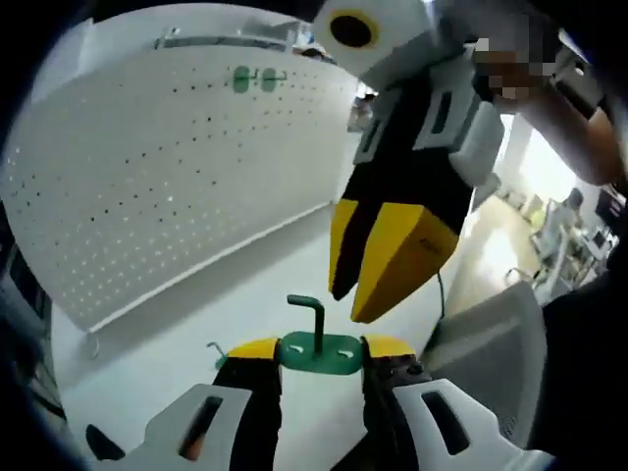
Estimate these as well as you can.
The green mounting plate at column 322, row 357 closer than the pegboard wall at column 166, row 166? Return a boolean. -> True
Could you tell me how far apart the pegboard wall at column 166, row 166 and the green mounting plate at column 322, row 357 really are? (in cm) -> 29.3 centimeters
Estimate depth: the surface at column 175, row 142. (in cm) -> 21.1 centimeters
